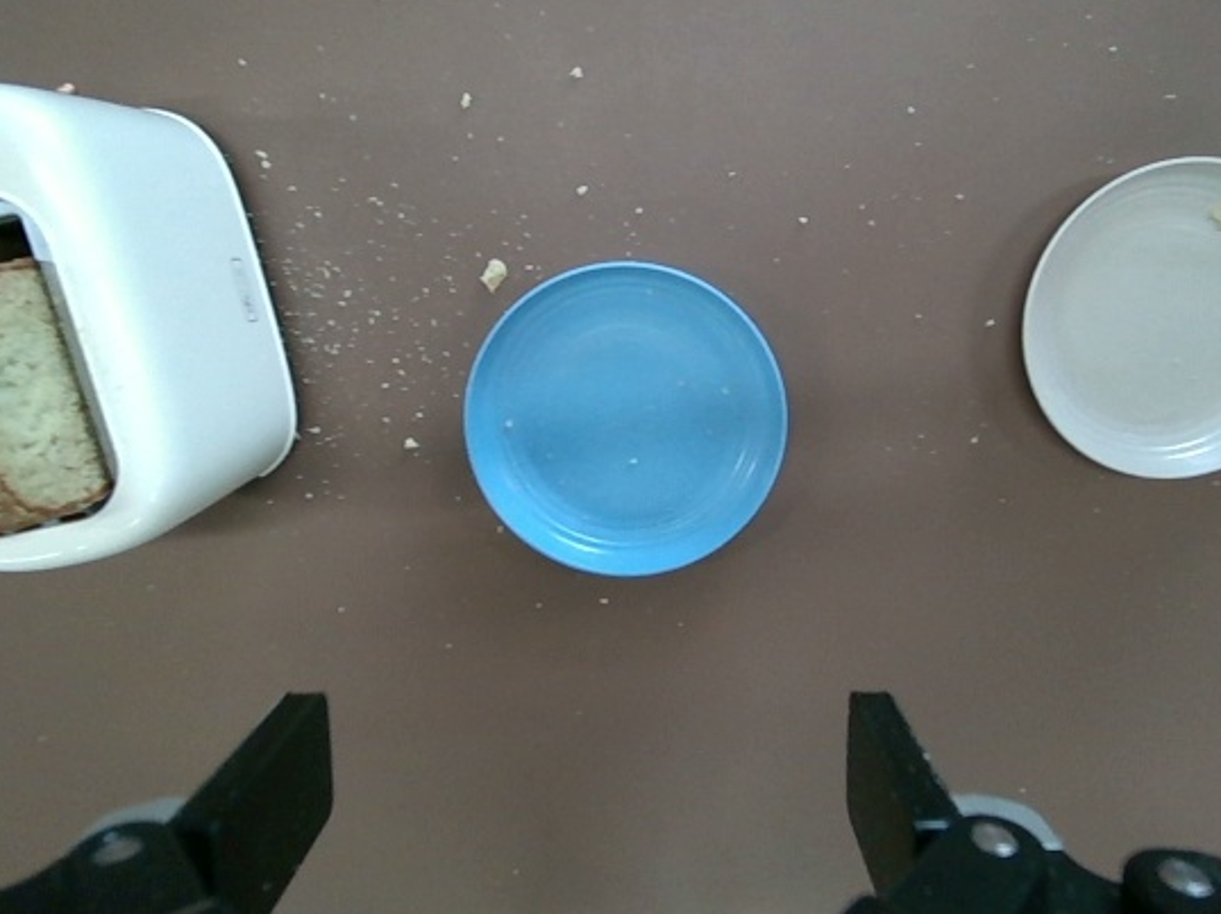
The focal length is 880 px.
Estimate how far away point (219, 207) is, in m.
0.497
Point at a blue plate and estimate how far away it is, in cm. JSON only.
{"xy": [627, 398], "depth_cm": 55.5}
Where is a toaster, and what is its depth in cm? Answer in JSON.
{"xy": [119, 193], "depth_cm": 40.7}
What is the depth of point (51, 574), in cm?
57.7
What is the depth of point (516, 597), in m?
0.583
